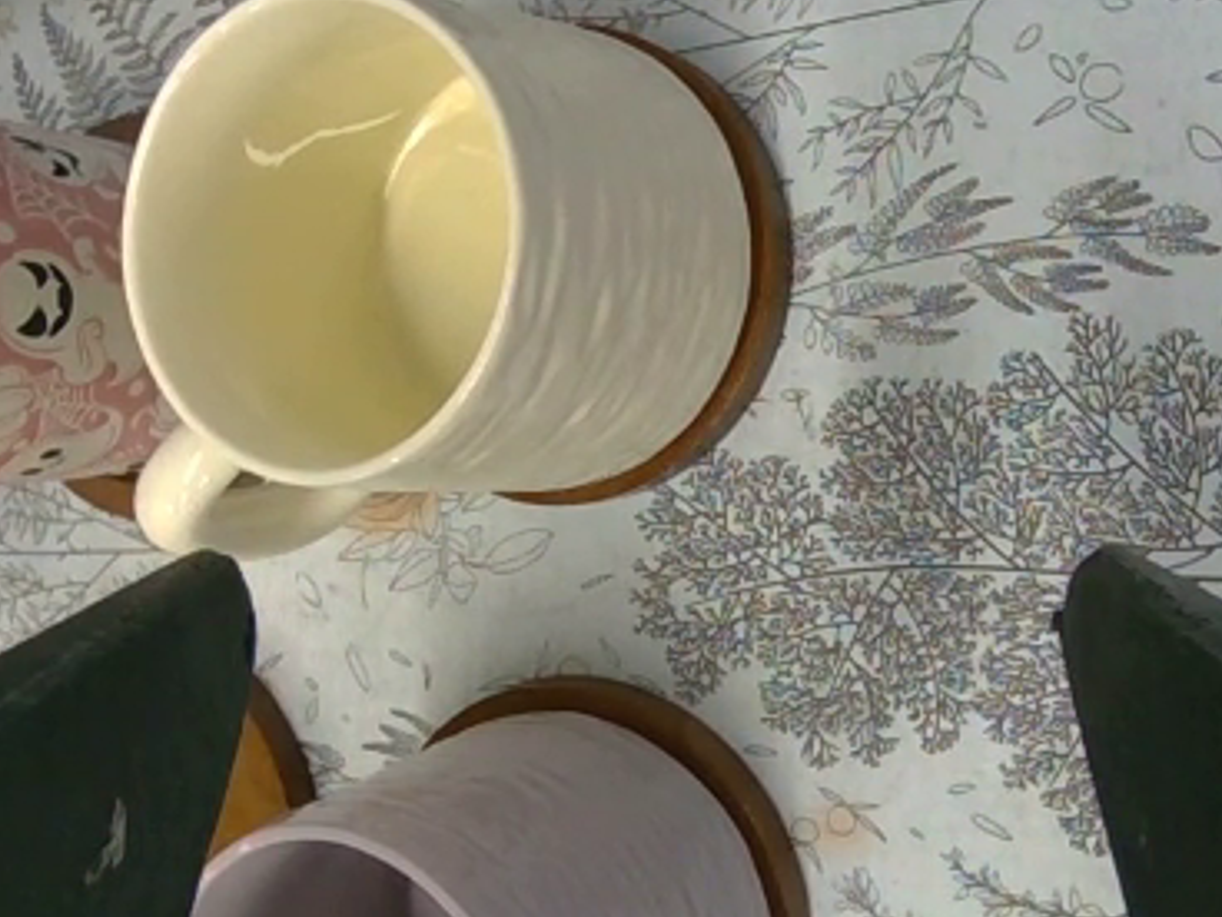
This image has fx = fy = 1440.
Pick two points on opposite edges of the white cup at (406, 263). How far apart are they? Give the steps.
Actual size: about 12.2 cm
Edges: (128, 278), (748, 245)
Apparent size = sqrt((748 - 128)^2 + (278 - 245)^2) = 621 px
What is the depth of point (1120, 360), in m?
0.285
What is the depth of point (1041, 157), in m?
0.292
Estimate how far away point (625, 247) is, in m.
0.259
